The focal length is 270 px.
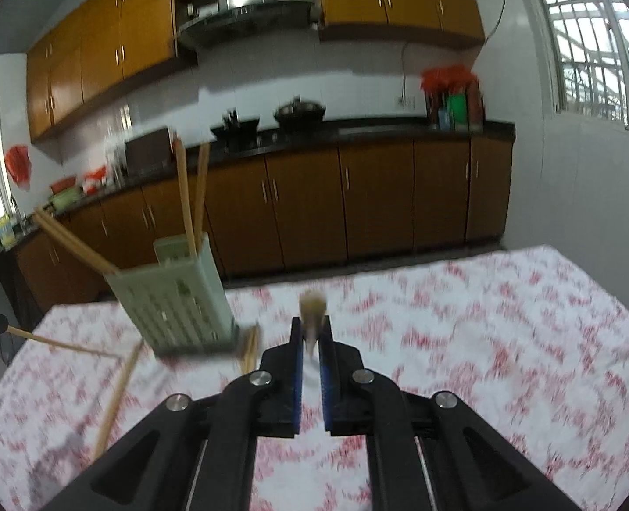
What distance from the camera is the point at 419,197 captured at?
1462mm

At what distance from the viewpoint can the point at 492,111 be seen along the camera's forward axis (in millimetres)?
1404

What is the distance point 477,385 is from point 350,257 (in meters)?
1.403

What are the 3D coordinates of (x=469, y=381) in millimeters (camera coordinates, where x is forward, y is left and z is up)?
(237, -171, -138)

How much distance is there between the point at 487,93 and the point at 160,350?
2.239 m

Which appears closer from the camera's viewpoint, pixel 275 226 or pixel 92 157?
pixel 275 226

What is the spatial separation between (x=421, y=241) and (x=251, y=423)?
1692 millimetres

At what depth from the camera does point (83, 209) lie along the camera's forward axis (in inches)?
52.13

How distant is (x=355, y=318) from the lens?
363 millimetres

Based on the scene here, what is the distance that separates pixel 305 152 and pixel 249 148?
300mm

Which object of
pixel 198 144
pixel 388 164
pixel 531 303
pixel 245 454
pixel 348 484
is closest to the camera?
pixel 245 454

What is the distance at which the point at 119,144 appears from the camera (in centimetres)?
162.0

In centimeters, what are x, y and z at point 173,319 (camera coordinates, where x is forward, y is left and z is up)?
(28.8, 17.1, -7.7)

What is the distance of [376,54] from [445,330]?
1.999 m

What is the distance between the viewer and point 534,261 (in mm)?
415

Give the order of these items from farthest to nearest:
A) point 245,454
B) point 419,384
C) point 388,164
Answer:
1. point 388,164
2. point 419,384
3. point 245,454

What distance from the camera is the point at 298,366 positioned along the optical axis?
3.36 inches

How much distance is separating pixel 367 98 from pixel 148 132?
1.666 m

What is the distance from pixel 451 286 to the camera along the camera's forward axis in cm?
39.3

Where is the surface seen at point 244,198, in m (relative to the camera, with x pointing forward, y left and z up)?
(1.412, 0.382, 0.309)

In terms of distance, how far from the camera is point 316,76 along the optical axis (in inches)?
63.02

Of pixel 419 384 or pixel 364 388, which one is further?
pixel 419 384

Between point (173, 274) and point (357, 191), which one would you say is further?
point (357, 191)
